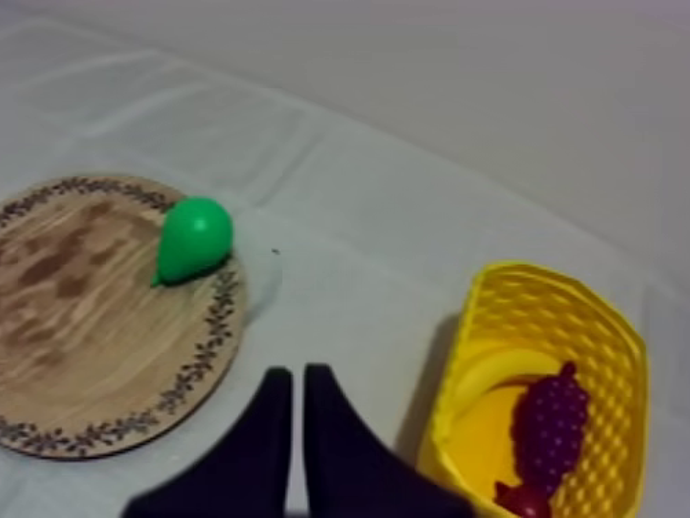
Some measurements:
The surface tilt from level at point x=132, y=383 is 11 degrees.
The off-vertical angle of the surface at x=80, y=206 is 78 degrees.
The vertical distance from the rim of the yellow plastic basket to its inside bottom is 10.3 centimeters.
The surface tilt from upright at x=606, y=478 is 13 degrees.
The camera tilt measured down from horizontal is 50 degrees.
